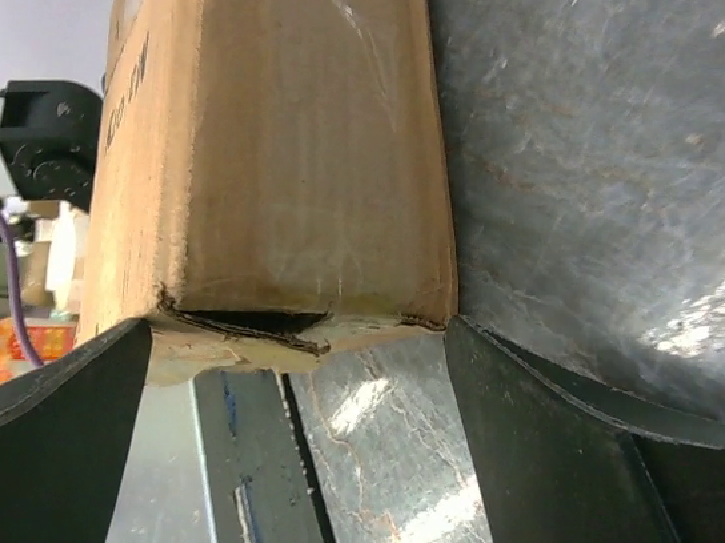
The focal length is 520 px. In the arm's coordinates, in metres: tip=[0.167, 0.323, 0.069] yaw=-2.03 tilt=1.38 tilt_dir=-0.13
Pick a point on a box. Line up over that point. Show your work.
Box: pixel (271, 225)
Where the gripper would land: (298, 326)
Error right in the picture ≈ 0.012 m, ignoring height (the point only appears left of the landing spot because of the viewpoint)
Error up in the picture ≈ 0.024 m
Picture right, in the arm's axes = (cos(yaw), sin(yaw)) = (cos(-2.03), sin(-2.03)) = (-0.443, -0.896)
Picture up, in the arm's axes = (-sin(yaw), cos(yaw)) = (0.896, -0.443)
Move = error right × picture right + error up × picture up = 0.012 × (-0.443, -0.896) + 0.024 × (0.896, -0.443) = (0.016, -0.021) m
New position = tip + move = (0.167, 0.323) + (0.016, -0.021) = (0.183, 0.302) m
Distance to move = √(0.016² + (-0.021)²) = 0.026 m
Lined up before moving (within 0.02 m)? 0.026 ≥ 0.02, so no
